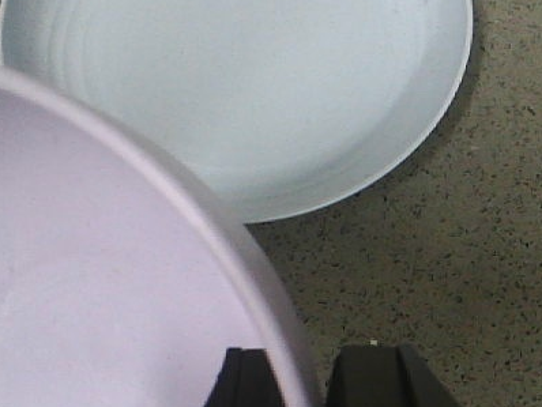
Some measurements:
Prompt: The point at (176,60) is how far from the camera?
Response: Approximately 34.0 centimetres

Prompt: How far does the point at (512,270) lie from the point of view of this shot?
Response: Approximately 29.3 centimetres

Prompt: Estimate the real-world distance between the point at (263,25) and the point at (160,247).
Response: Approximately 22.9 centimetres

Prompt: How far away does the point at (160,247) sit from the point where this was shot?
Response: Approximately 14.1 centimetres

Prompt: What's the straight distance from the point at (176,60) over to the point at (244,262)?
Response: Approximately 26.2 centimetres

Prompt: Now determine: the point at (244,262) or the point at (526,33), which is farther from the camera?
Response: The point at (526,33)

